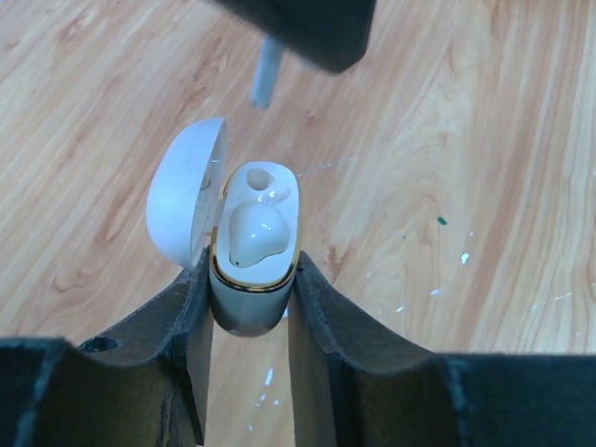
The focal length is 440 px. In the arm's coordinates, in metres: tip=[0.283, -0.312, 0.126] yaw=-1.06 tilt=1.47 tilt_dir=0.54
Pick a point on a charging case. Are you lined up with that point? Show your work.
Charging case: pixel (248, 219)
Spot straight below the gripper: (254, 257)
Error right in the image: about 0.010 m
Error up in the image: about -0.010 m, after correcting for the viewing angle (in raw pixels, the point is above the landing spot)
Image right, in the arm's axes = (cos(yaw), sin(yaw)) = (cos(-1.06), sin(-1.06)) = (0.489, -0.872)
Image up, in the arm's axes = (-sin(yaw), cos(yaw)) = (0.872, 0.489)
Move = error right * image right + error up * image up = 0.010 * (0.489, -0.872) + (-0.010) * (0.872, 0.489) = (-0.004, -0.014) m
Target = tip + move = (0.283, -0.312) + (-0.004, -0.014) = (0.279, -0.326) m
Length of the move = sqrt((-0.004)^2 + (-0.014)^2) = 0.015 m
Lined up (within 0.02 m)? 0.015 < 0.02, so yes
